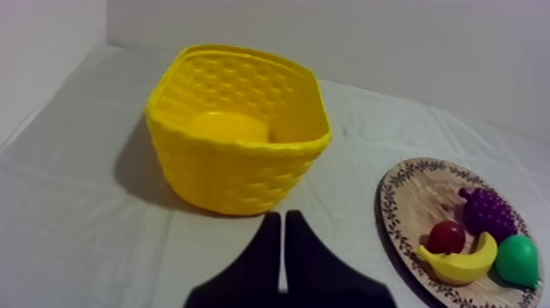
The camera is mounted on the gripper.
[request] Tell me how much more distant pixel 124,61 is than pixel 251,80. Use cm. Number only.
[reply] 10.7
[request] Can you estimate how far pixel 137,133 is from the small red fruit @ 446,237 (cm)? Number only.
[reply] 44.1
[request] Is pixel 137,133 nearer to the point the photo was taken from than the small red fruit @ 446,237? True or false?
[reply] false
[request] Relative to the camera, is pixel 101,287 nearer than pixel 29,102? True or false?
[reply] true
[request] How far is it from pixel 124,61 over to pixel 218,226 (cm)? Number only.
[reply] 44.7
